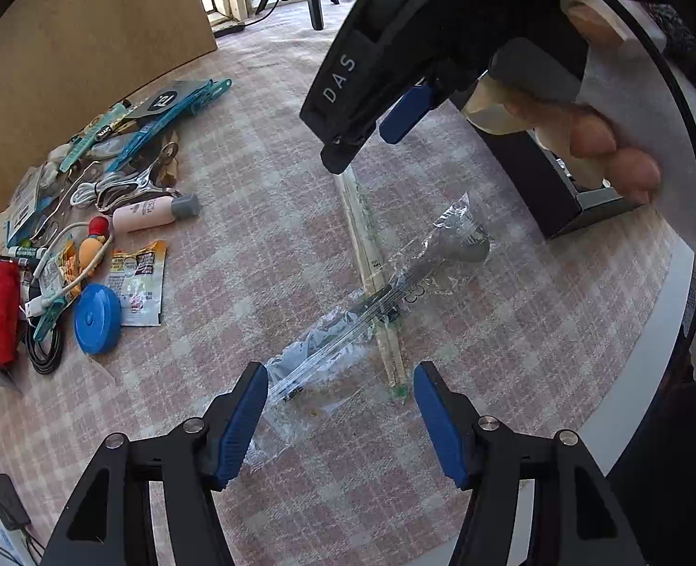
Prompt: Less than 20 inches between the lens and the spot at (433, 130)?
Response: Yep

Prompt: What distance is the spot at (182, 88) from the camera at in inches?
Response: Approx. 8.7 inches

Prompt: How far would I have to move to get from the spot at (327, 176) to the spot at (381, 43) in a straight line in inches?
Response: Approx. 5.3 inches

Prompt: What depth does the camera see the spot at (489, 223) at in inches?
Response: Approx. 7.4 inches

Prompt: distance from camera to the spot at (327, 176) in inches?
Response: Approx. 7.6 inches

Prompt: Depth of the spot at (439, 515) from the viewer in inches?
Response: Approx. 4.9 inches

